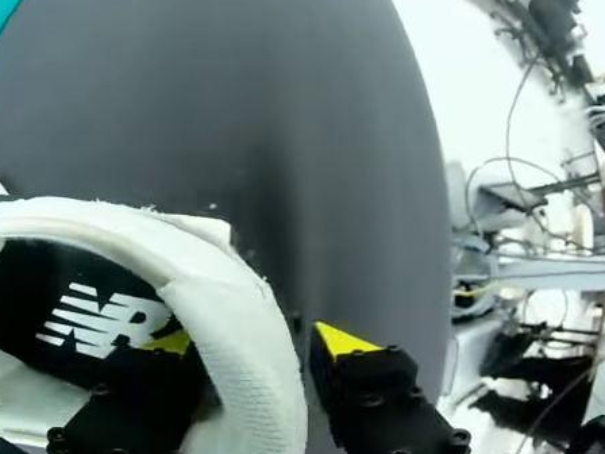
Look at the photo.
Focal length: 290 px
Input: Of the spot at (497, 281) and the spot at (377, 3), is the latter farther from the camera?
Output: nope
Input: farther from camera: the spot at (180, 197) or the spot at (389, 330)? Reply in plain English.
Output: Of the spot at (180, 197) and the spot at (389, 330), the one farther from the camera is the spot at (389, 330).
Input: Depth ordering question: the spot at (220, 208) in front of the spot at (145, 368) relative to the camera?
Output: nope
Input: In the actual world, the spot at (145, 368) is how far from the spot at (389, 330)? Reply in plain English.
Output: The spot at (145, 368) and the spot at (389, 330) sit about 15.3 centimetres from each other.
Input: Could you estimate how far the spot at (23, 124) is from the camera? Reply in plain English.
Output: The distance between the camera and the spot at (23, 124) comes out to 10.9 centimetres.
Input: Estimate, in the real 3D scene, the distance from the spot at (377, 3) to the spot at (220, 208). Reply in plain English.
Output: Between the spot at (377, 3) and the spot at (220, 208), the distance is 25.5 centimetres.
